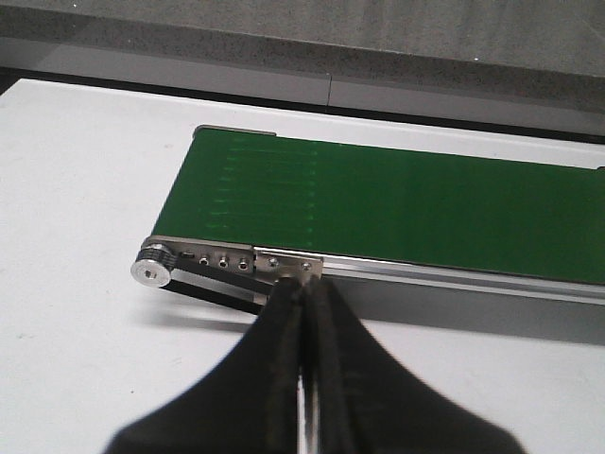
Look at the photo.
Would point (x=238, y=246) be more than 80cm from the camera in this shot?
no
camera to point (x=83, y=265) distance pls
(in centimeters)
39.9cm
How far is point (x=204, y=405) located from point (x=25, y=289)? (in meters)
0.376m
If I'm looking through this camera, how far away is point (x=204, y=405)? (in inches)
2.5in
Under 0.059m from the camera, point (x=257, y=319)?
no
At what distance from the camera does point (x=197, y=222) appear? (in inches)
13.8in
